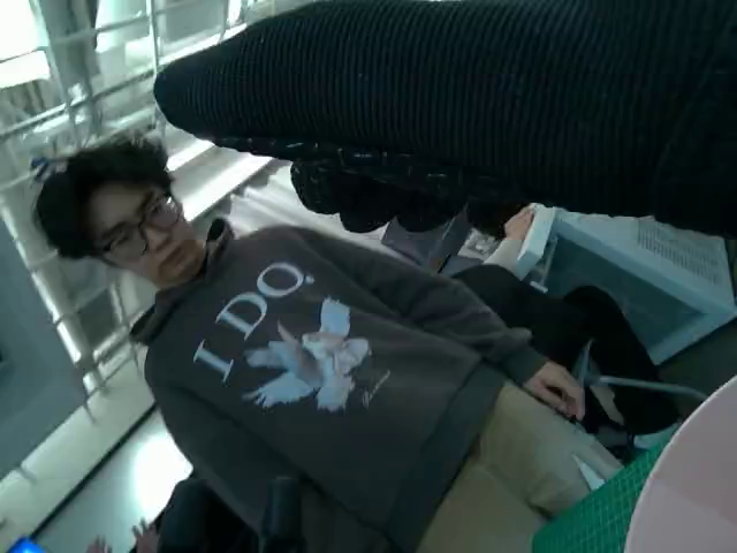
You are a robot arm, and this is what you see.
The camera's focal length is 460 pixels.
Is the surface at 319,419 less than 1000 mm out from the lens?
yes
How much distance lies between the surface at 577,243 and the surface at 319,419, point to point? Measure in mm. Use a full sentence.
The vector from the surface at 577,243 to the surface at 319,419 has a length of 1436 mm.
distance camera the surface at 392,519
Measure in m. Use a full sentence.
The surface at 392,519 has a depth from the camera of 0.557 m.
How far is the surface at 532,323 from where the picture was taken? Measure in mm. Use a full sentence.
Along the camera's viewing axis, the surface at 532,323 is 1311 mm out.
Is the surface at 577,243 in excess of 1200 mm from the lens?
yes
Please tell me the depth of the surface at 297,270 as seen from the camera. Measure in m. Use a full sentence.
Measured from the camera, the surface at 297,270 is 0.719 m away.
